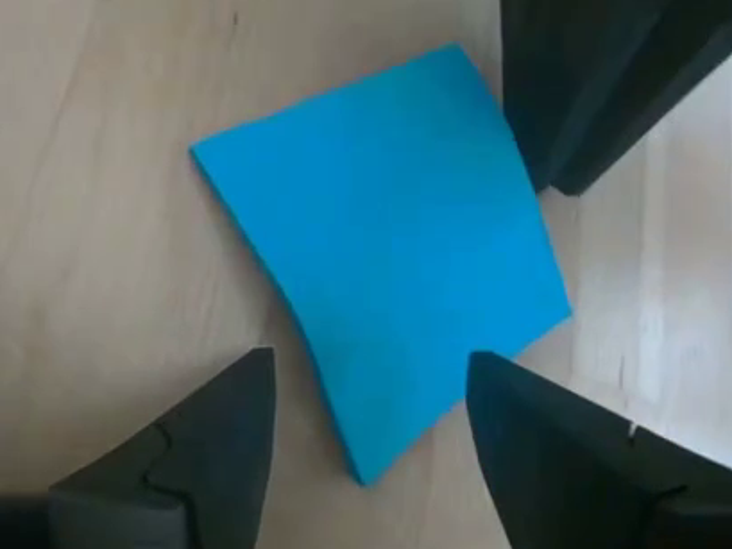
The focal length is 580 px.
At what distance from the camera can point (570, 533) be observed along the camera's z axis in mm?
76

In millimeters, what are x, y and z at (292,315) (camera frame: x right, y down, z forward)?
(-15, 8, 114)

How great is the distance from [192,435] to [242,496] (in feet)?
0.069

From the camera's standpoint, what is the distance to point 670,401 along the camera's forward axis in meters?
0.194

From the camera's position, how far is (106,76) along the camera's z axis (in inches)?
3.84

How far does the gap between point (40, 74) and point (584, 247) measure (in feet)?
0.485

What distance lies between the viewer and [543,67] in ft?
0.476

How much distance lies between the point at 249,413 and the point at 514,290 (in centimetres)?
8.4

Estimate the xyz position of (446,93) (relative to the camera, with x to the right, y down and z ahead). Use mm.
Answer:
(19, -44, 145)

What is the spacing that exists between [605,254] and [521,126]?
0.053m

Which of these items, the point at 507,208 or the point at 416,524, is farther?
the point at 507,208

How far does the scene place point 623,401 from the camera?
17.9cm

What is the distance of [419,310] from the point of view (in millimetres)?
132

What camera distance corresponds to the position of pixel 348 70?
0.131m

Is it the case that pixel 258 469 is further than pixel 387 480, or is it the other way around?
pixel 387 480

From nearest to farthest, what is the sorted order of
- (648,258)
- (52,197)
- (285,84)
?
(52,197) → (285,84) → (648,258)

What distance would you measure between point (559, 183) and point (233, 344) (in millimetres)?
101

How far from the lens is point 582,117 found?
147mm

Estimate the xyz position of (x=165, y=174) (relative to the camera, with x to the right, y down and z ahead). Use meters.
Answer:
(-0.036, -0.018, 0.102)

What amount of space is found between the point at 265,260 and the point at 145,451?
53mm

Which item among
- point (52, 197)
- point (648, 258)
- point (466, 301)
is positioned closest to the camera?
point (52, 197)

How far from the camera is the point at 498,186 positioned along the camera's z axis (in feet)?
0.495
